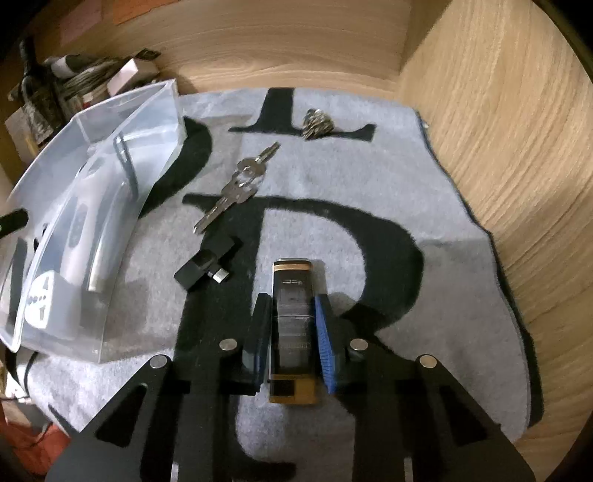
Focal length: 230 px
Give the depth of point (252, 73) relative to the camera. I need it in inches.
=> Approximately 12.2 in.
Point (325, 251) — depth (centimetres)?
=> 14.8 cm from the camera.
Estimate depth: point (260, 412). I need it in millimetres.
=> About 94 mm from the camera.
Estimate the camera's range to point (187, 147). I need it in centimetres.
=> It's about 21.5 cm away.
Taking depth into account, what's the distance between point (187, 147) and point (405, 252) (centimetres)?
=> Around 23.3 cm.
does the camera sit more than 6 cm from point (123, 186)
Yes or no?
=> yes
